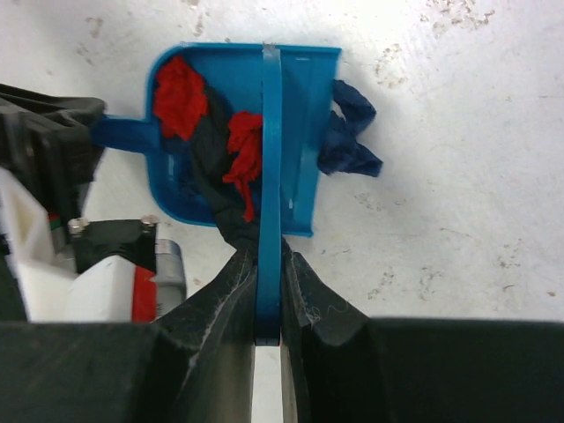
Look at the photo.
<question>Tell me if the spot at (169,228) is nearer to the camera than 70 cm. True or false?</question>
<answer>true</answer>
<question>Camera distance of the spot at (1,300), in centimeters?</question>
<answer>36.9 cm</answer>
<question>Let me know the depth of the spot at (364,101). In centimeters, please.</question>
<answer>23.3 cm</answer>
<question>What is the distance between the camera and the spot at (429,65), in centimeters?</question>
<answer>23.1 cm</answer>
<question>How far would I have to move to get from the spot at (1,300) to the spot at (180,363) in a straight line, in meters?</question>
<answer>0.426 m</answer>
